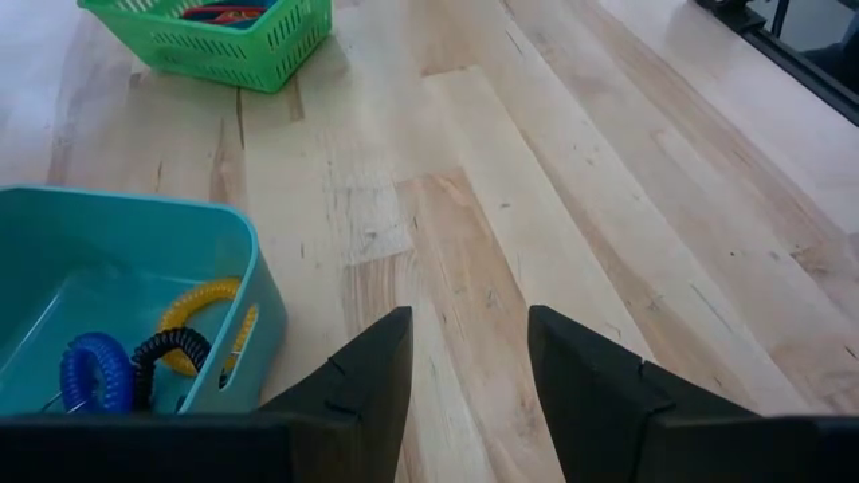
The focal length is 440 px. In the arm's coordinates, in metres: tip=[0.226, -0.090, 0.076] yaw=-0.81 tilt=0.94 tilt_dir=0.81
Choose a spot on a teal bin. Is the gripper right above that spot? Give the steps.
Teal bin: pixel (121, 309)
Where the gripper would land: (472, 409)
Offset right in the picture ~ -0.179 m
Offset up in the picture ~ 0.053 m
Picture right, in the arm's axes = (cos(yaw), sin(yaw)) = (cos(-0.81), sin(-0.81)) = (0.689, -0.724)
Picture up, in the arm's axes = (-sin(yaw), cos(yaw)) = (0.724, 0.689)
Move = offset right * picture right + offset up * picture up = -0.179 * (0.689, -0.724) + 0.053 * (0.724, 0.689) = (-0.085, 0.166) m
New position = tip + move = (0.226, -0.090) + (-0.085, 0.166) = (0.141, 0.076) m
Distance to move = sqrt((-0.085)**2 + 0.166**2) = 0.186 m
Lined up (within 0.02 m)? 0.186 >= 0.02, so no
